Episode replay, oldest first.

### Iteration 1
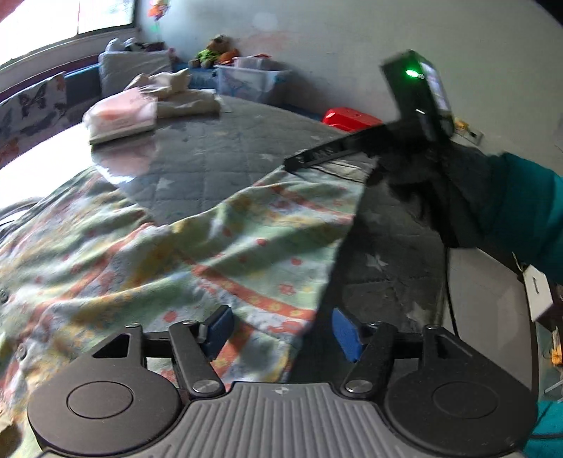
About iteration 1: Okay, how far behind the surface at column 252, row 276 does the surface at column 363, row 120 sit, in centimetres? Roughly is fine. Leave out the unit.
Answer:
104

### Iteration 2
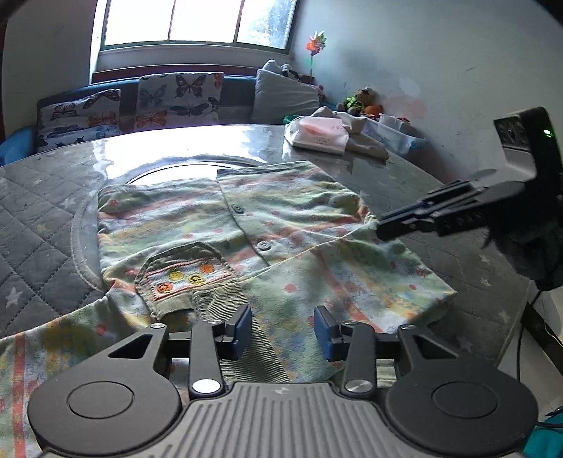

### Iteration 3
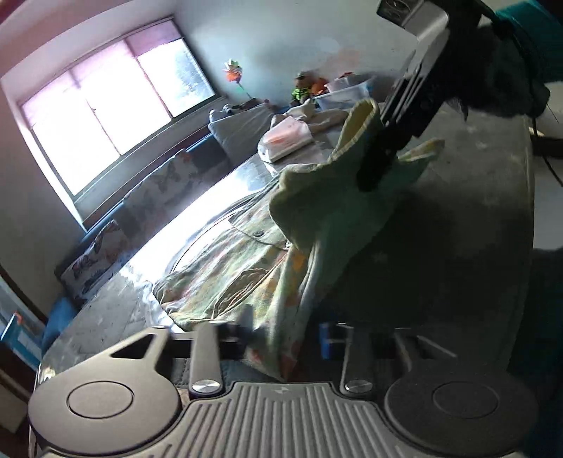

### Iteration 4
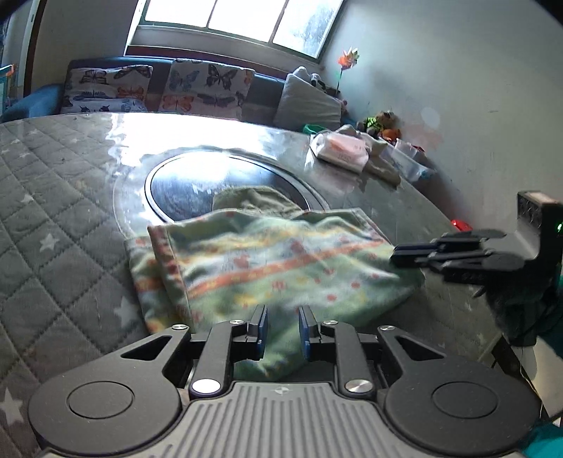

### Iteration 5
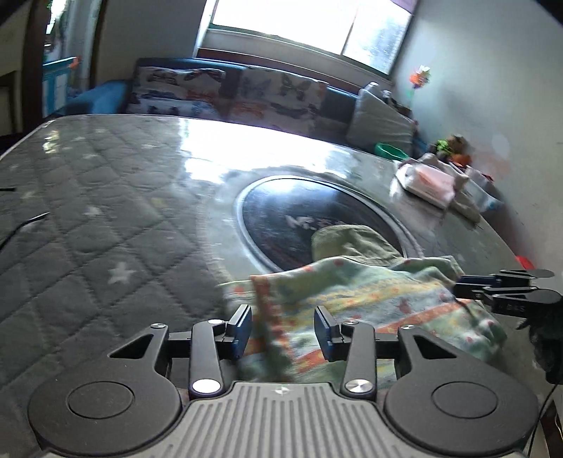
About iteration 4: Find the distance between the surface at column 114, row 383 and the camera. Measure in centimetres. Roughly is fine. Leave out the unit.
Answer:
5
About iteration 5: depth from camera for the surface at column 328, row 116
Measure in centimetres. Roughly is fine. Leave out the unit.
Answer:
185
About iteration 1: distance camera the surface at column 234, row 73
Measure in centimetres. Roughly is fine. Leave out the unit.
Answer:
136
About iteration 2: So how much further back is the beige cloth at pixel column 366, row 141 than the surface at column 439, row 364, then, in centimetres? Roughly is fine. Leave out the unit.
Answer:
57
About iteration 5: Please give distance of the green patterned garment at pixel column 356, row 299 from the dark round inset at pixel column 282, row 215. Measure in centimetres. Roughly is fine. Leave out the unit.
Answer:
15
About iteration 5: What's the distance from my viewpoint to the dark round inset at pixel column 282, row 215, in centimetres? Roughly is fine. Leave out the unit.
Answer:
33
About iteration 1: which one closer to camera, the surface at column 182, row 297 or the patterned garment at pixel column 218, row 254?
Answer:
surface at column 182, row 297
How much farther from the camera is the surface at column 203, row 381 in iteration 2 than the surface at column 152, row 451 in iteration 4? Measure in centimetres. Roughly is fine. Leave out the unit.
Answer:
3
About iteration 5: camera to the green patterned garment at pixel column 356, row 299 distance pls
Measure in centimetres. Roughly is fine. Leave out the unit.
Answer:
22
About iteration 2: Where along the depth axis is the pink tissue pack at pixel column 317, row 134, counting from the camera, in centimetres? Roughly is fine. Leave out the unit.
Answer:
53
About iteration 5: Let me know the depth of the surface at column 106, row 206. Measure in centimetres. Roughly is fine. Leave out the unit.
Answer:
25
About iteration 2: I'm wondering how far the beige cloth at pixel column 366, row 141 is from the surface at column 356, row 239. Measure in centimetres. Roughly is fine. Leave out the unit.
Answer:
48
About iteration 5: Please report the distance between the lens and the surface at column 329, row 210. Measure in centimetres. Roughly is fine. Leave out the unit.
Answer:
37
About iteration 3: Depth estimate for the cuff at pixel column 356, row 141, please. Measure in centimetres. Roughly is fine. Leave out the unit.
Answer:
19
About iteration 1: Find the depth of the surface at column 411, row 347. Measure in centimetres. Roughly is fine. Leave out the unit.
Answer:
8
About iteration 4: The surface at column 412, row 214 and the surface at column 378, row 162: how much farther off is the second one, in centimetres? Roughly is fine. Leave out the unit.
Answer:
14
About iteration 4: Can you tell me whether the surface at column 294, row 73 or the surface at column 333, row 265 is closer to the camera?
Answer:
surface at column 333, row 265
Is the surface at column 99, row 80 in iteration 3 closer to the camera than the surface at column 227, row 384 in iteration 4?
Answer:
no
